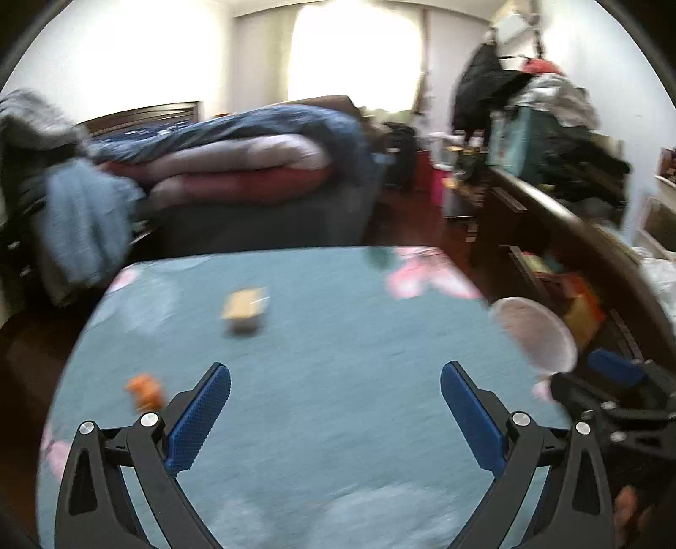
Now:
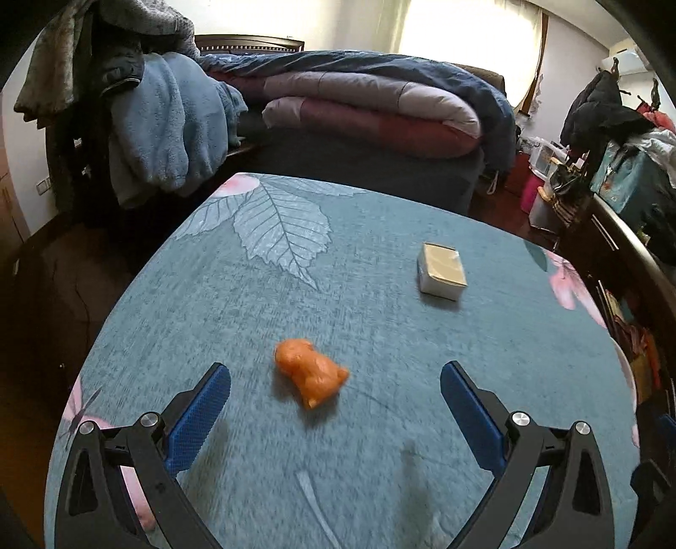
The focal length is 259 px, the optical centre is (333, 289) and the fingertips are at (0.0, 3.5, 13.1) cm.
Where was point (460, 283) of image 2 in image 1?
[252, 314]
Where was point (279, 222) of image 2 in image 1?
[148, 301]
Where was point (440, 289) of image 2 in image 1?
[241, 322]
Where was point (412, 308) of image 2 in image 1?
[220, 343]
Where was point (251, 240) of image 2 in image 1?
[130, 319]
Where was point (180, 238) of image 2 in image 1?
[90, 328]
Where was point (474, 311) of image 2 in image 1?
[277, 331]
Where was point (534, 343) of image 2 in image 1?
[348, 342]
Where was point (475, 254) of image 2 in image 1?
[295, 282]
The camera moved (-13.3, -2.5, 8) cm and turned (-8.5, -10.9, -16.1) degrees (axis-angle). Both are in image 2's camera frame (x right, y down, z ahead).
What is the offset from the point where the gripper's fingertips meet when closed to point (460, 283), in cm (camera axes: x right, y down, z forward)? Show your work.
Same point in image 1: (252, 314)
Lens distortion: too large to triangulate
Depth ≈ 19.2 cm
Right of the camera ≈ 10.3 cm
Down from the camera ≈ -0.5 cm
Offset = (right, down, depth) − fingertips = (10.3, -0.5, 19.2) − (0.0, 3.5, 13.1) = (10.3, -4.0, 6.1) cm
Between the fingers? no
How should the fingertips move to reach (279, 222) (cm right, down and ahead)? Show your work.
Same point in image 1: (148, 301)
Lens distortion: too large to triangulate
Depth ≈ 24.8 cm
Right of the camera ≈ -5.4 cm
Down from the camera ≈ -6.7 cm
Offset = (right, down, depth) − fingertips = (-5.4, -6.7, 24.8) − (0.0, 3.5, 13.1) = (-5.4, -10.2, 11.7) cm
Between the fingers? no
